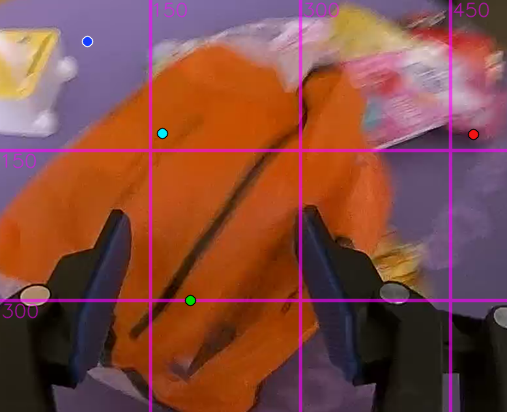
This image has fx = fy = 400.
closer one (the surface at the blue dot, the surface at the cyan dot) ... surface at the cyan dot
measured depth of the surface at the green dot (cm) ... 12
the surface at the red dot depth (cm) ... 21
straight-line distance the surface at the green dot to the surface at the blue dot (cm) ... 19
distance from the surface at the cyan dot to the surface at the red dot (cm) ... 18
